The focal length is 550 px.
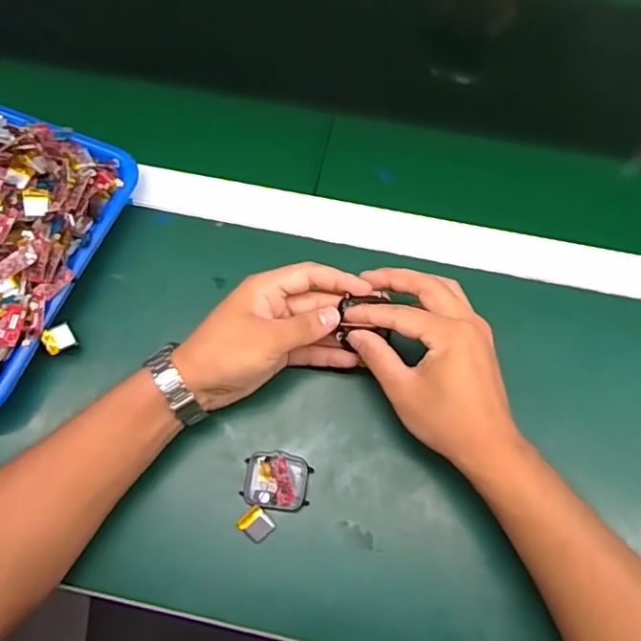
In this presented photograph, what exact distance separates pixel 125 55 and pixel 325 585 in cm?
118.3

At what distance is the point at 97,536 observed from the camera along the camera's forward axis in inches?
14.51

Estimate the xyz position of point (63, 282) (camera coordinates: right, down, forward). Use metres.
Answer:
(-0.195, -0.029, 0.417)

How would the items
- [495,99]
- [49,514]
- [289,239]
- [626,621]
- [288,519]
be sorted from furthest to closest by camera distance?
[495,99], [289,239], [288,519], [49,514], [626,621]

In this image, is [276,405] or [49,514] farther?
[276,405]

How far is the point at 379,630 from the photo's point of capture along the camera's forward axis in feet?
1.200

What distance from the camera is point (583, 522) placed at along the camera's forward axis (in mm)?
323

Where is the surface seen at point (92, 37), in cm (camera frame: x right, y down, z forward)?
(-48.9, -60.6, 117.6)

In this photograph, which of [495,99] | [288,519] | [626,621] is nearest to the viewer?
[626,621]

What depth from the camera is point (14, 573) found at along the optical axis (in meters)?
0.331

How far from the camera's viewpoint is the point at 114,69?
47.55 inches

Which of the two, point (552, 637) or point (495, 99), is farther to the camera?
point (495, 99)

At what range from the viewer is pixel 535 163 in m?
0.758

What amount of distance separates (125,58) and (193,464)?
1.093 meters

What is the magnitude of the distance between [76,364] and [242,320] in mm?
166

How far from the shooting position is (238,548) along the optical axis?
37.6 cm

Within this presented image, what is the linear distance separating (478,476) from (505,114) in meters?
0.854

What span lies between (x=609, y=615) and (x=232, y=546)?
0.760ft

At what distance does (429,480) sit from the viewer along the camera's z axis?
39.7 centimetres

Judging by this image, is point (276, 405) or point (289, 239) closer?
point (276, 405)

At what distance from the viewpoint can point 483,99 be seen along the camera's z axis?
1014mm

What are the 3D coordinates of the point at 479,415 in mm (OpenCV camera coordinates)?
(97, 58, 333)

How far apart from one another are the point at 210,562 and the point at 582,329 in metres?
0.336
